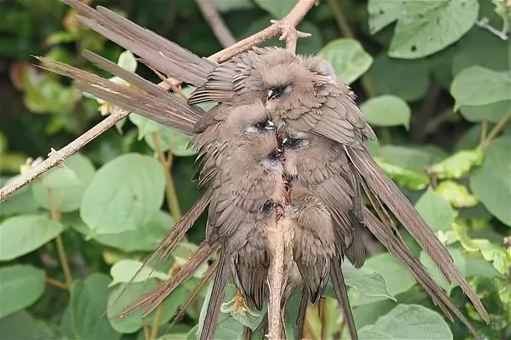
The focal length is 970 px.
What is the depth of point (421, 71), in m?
1.288
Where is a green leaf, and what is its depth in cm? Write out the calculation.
Pixel: (132, 236)
Edge pixels: (73, 228), (167, 232)
Size in the image = √((167 - 73)² + (232 - 228)²) = 94 px
Real size ≈ 9.8 cm
Depth = focal length × real size / size in the image = 970 × 9.8 / 94 = 101.1 cm
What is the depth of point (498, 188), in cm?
103.7
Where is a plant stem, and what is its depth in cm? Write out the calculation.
Pixel: (59, 240)
Edge pixels: (49, 188), (69, 288)
Size in the image = √((69 - 49)² + (288 - 188)²) = 102 px
Real size ≈ 11.2 cm
Depth = focal length × real size / size in the image = 970 × 11.2 / 102 = 106.5 cm
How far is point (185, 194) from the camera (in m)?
1.354
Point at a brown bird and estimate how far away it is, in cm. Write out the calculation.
Pixel: (325, 119)
Edge pixels: (247, 53), (488, 319)
Size in the image = √((488 - 247)² + (319 - 53)²) = 359 px
Real size ≈ 28.3 cm
Depth = focal length × real size / size in the image = 970 × 28.3 / 359 = 76.5 cm
